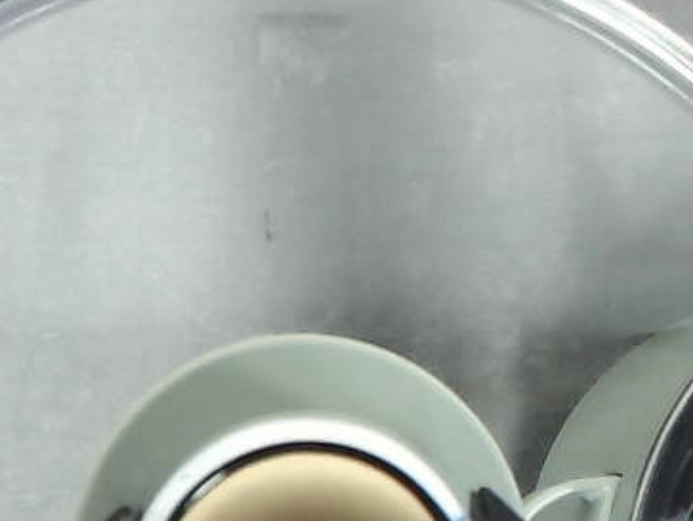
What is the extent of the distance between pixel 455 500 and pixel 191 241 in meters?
0.342

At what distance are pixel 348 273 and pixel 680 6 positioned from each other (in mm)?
227

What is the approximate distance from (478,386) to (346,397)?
0.298 meters

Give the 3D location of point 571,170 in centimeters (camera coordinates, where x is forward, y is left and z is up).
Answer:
(44.9, -11.4, 4.5)

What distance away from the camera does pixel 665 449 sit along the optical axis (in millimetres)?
278

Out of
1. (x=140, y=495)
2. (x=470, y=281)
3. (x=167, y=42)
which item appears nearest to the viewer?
(x=140, y=495)

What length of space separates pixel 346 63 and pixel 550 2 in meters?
0.286

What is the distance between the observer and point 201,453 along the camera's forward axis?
0.105 metres

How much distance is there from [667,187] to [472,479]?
12.23 inches

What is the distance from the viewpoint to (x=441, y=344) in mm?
424

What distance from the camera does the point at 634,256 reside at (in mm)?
437

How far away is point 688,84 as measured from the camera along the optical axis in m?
0.184

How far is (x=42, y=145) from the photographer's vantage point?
1.476ft

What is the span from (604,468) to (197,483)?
0.231 metres

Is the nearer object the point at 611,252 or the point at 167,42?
the point at 611,252

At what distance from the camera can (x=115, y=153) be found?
449 mm

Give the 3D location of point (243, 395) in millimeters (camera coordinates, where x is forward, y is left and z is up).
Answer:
(129, 16, -21)

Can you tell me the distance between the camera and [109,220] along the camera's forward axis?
44.0 centimetres

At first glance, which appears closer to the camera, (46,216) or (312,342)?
(312,342)

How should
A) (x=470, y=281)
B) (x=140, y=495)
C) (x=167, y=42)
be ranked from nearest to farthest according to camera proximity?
1. (x=140, y=495)
2. (x=470, y=281)
3. (x=167, y=42)

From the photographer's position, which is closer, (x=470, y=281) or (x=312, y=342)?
(x=312, y=342)

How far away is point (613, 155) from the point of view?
0.451 metres

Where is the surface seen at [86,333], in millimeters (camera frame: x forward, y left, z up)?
(424, 129, -36)
